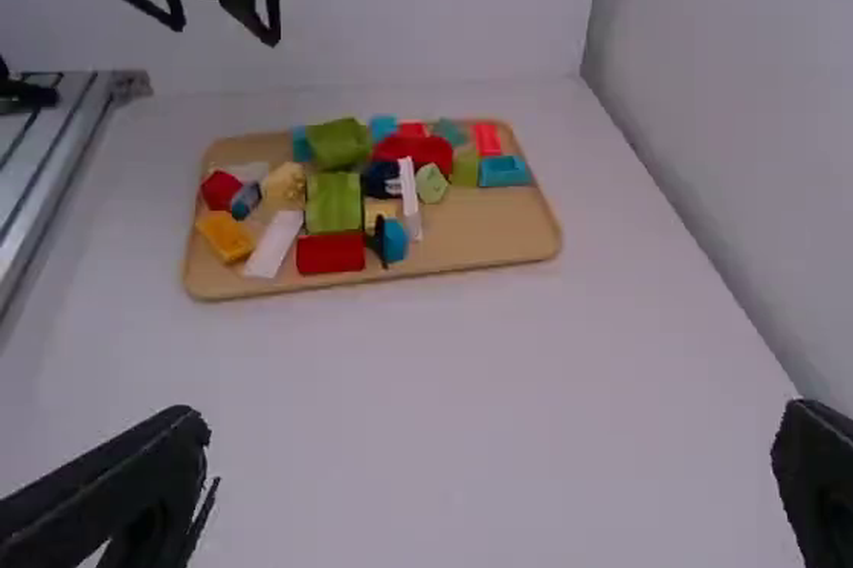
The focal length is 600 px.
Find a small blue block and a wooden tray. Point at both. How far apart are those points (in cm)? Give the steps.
Small blue block: pixel (504, 171), depth ≈ 69.9 cm
Wooden tray: pixel (482, 226), depth ≈ 65.1 cm
Difference in the image plane ≈ 6.8 cm
Depth difference = 69.9 - 65.1 = 4.8 cm
Straight-line distance = √(difference in the image plane² + depth difference²) = √(6.8² + 4.8²) = 8.3 cm
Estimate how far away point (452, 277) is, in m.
0.597
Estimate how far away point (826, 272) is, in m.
0.515
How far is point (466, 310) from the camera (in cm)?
56.5
